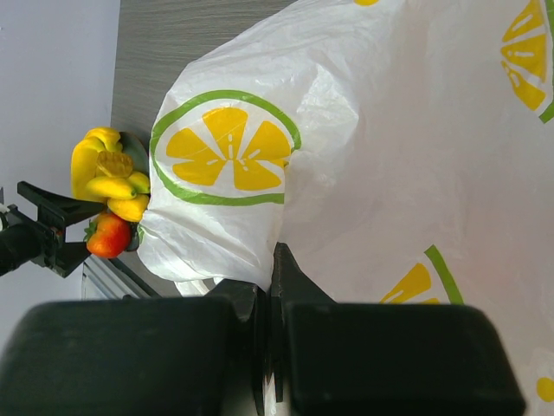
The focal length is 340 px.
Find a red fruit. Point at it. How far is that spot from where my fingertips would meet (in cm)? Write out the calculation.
Where the fingertips would meet: at (271, 248), depth ≈ 14.9 cm
Red fruit: at (108, 233), depth ≈ 55.4 cm
Forward = object depth − fingertip depth = 55.4 − 14.9 = 40.5 cm
Right of the fingertips ≈ -27.6 cm
Down from the fingertips ≈ 2.5 cm
Distance = √(forward² + right² + down²) = √(40.5² + (-27.6)² + 2.5²) = 49.1 cm
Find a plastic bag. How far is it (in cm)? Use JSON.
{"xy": [441, 208], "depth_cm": 24.8}
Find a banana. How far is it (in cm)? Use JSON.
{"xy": [105, 186], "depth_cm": 52.6}
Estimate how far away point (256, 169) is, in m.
0.148
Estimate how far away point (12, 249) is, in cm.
46.0
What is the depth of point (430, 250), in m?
0.242
